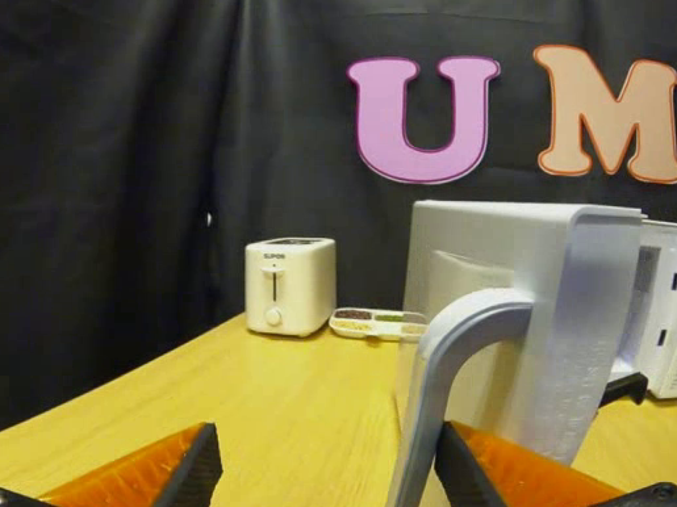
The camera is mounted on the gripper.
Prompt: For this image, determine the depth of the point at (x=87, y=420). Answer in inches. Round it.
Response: It's about 13 in away.

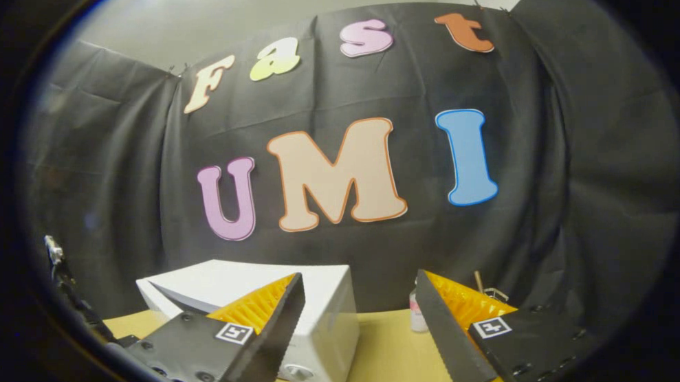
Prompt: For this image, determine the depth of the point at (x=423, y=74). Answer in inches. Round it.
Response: It's about 22 in away.

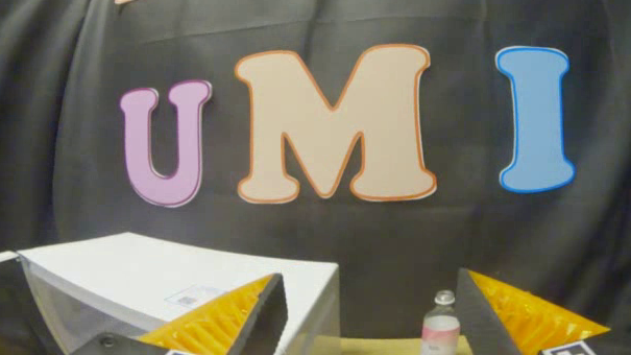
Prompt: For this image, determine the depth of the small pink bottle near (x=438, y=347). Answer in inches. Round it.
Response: It's about 17 in away.

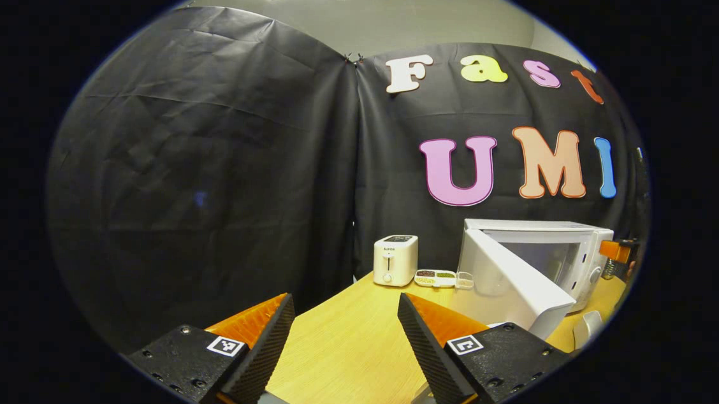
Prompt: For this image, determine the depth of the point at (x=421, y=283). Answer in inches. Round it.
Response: It's about 24 in away.

